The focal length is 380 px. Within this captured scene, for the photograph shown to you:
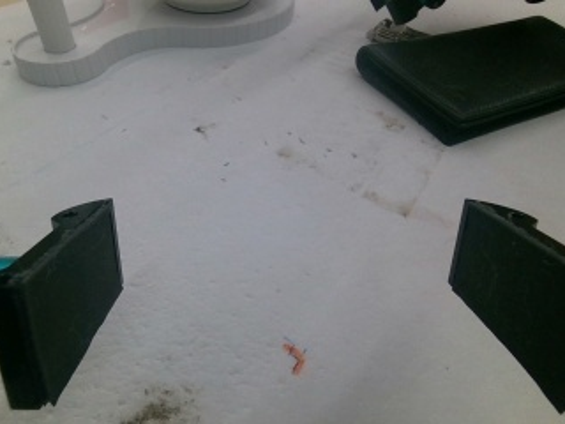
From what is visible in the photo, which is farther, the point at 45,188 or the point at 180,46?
the point at 180,46

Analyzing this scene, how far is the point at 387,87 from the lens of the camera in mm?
254

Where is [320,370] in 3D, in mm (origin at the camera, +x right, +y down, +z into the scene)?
(13, 55, 133)

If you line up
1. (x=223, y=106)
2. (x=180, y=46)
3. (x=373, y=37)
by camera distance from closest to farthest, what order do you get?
(x=223, y=106) < (x=180, y=46) < (x=373, y=37)

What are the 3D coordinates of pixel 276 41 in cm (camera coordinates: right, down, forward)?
(-0.5, -13.6, 30.5)

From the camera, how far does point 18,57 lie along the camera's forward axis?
0.751 ft

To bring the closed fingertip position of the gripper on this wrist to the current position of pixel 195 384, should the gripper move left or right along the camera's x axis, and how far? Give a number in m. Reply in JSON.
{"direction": "left", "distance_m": 0.029}

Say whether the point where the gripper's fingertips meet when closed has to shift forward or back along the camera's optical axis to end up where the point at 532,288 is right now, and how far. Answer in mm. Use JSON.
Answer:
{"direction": "back", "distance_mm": 35}

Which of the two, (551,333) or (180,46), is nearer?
(551,333)

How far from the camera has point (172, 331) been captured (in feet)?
0.445

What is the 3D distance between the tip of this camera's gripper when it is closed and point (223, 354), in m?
0.051

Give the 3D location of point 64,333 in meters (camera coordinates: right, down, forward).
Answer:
(-0.041, 0.023, 0.068)

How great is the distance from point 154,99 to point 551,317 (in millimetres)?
223

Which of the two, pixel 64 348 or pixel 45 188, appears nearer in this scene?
pixel 64 348

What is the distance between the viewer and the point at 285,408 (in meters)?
0.124

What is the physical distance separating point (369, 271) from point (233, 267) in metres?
0.057

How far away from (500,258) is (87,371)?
12.6 cm

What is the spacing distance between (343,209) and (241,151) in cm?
6.4

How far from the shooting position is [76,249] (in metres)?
0.074

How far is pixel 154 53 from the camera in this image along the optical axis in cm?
27.3

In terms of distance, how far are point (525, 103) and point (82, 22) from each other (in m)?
0.304

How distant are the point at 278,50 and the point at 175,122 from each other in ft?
0.391

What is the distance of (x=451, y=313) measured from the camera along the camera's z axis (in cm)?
15.5

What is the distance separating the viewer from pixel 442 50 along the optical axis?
27.6cm

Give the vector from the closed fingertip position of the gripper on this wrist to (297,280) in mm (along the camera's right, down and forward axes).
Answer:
(6, 20, 43)

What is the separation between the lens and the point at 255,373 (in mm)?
130

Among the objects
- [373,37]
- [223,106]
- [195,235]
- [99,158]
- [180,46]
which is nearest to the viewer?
[195,235]
